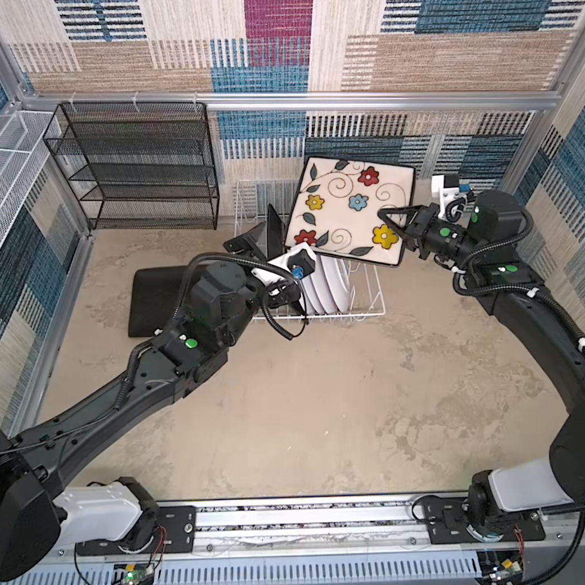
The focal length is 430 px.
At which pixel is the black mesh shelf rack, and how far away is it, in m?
(136, 165), 1.117 m
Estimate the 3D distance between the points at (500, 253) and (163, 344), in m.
0.487
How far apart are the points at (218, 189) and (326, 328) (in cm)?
46.8
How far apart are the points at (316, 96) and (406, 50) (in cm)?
20.7
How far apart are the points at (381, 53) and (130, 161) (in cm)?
66.4
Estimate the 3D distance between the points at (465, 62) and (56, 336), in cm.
112.8
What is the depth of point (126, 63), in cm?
90.3
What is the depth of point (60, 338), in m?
1.019
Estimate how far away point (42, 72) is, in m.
0.916
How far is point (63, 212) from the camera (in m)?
1.164
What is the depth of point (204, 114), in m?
0.953
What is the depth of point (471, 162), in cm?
113.3
